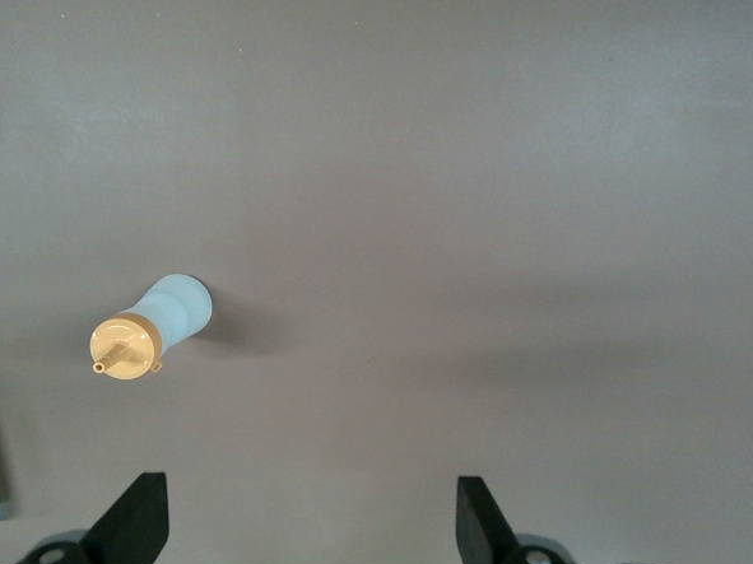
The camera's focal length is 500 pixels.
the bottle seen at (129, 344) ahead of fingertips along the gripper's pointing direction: 238 millimeters
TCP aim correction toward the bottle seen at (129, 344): 165 millimeters to the left, 2 millimeters up
